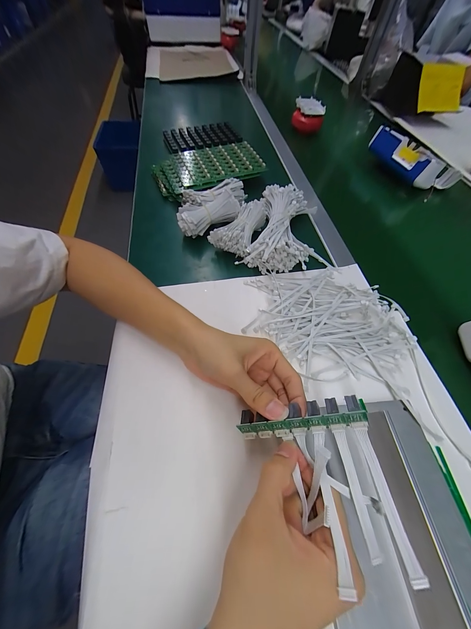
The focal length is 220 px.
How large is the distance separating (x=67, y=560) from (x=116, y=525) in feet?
0.493

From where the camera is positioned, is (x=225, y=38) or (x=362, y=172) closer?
(x=362, y=172)

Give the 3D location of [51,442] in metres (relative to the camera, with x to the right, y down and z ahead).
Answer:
(-0.289, 0.201, 0.346)

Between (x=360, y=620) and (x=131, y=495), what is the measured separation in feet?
0.717

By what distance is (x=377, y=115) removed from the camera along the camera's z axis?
0.808 metres

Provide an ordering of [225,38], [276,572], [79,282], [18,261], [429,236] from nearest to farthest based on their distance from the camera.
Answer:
1. [276,572]
2. [18,261]
3. [79,282]
4. [429,236]
5. [225,38]

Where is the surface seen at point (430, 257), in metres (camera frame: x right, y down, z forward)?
(0.514, -0.150, 0.580)

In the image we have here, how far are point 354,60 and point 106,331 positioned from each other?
4.734ft

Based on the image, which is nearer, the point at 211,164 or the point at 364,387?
the point at 364,387

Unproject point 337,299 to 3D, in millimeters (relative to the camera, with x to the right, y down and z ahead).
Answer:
(149, -21, 321)

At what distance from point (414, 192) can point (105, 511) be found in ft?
2.511

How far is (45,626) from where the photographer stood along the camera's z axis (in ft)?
0.877

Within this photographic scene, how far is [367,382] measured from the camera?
0.276 metres

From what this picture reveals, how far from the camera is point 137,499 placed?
21.6 cm

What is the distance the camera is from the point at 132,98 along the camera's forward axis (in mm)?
1716

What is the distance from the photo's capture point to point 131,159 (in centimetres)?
133.3

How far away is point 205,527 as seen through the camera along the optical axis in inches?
8.09

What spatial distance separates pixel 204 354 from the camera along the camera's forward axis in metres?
0.213

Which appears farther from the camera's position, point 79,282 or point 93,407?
point 93,407

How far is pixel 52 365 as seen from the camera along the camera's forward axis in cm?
42.0

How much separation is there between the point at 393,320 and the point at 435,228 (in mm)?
415

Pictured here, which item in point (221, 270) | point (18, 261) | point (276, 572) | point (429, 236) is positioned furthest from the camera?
point (429, 236)

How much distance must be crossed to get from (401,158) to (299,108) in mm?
299
